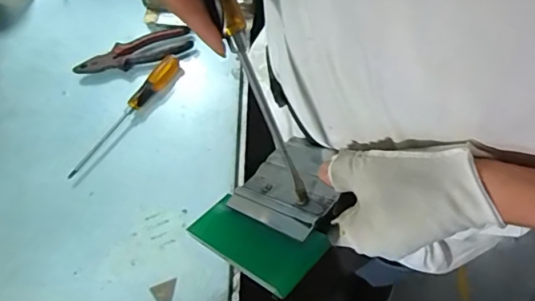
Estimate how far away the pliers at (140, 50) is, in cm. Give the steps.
Edges: (73, 72), (193, 35)
Physical span across the view ≈ 21.5 cm
Apparent span = √((193 − 73)² + (72 − 35)²) = 126 px
Focal length ≈ 450 px
Depth = focal length × physical span ÷ apparent span = 450 × 21.5 ÷ 126 = 76.8 cm
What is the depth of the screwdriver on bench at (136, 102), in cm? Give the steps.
Edges: (179, 63), (68, 173)
Physical span across the view ≈ 25.4 cm
Apparent span = √((179 − 68)² + (173 − 63)²) = 156 px
Depth = focal length × physical span ÷ apparent span = 450 × 25.4 ÷ 156 = 73.3 cm
